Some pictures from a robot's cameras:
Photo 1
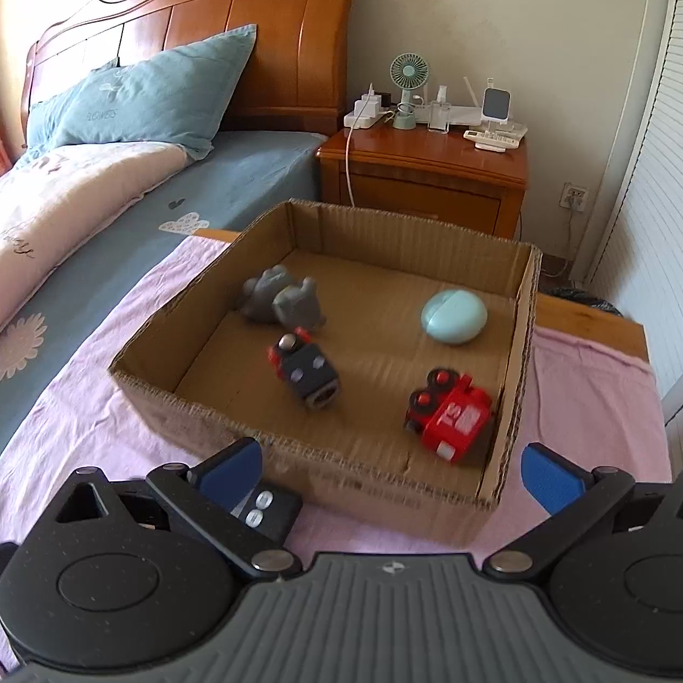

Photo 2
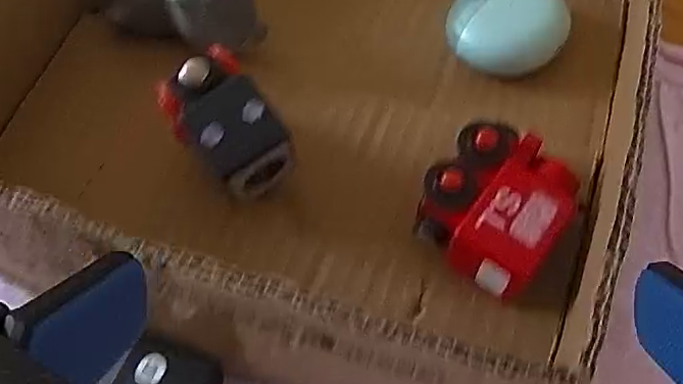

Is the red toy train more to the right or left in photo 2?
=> right
